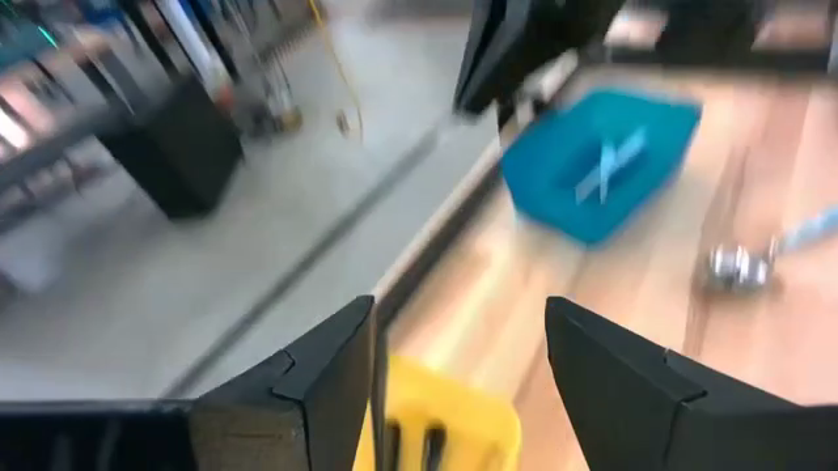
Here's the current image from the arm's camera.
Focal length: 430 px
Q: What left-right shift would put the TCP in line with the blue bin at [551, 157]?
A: 13.7 centimeters to the right
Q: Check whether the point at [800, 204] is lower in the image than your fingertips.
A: No
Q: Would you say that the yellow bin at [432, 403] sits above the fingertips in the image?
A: No
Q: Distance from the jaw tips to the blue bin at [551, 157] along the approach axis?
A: About 39.6 centimeters
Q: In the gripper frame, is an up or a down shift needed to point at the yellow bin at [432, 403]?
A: Down
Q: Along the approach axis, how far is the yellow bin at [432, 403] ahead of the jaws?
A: About 16.5 centimeters
